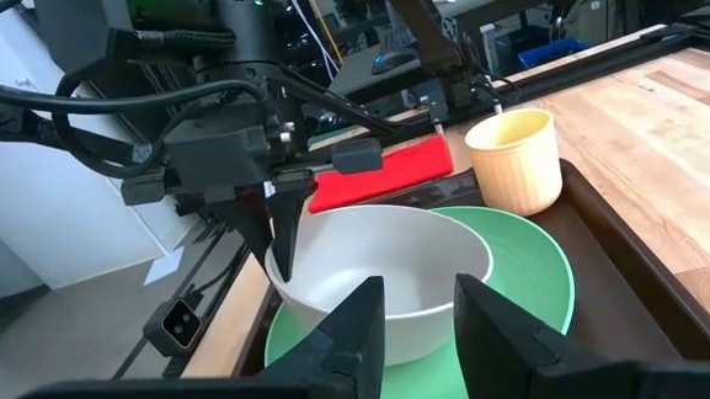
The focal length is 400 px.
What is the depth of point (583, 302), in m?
0.304
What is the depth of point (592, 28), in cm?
322.4
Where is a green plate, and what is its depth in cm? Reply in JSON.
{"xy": [532, 277], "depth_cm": 32.0}
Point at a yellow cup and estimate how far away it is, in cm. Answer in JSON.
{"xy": [516, 161], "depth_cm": 37.8}
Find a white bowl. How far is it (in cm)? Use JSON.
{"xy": [384, 264], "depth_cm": 38.3}
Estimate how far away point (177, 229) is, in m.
3.409
